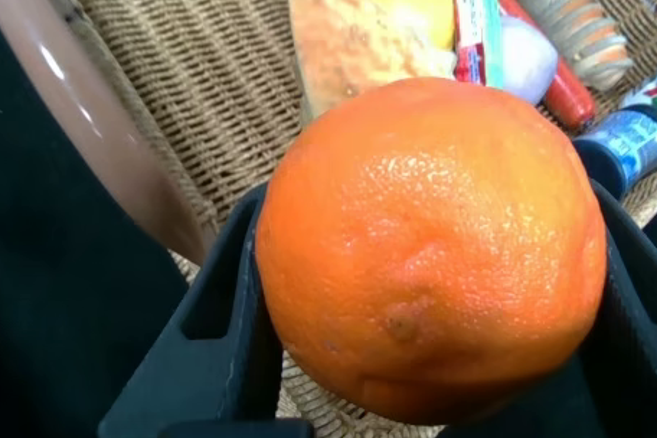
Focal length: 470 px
The real width of the orange is roughly 6.2 centimetres.
Relative to the camera, the orange sits at a depth of 7.0 centimetres.
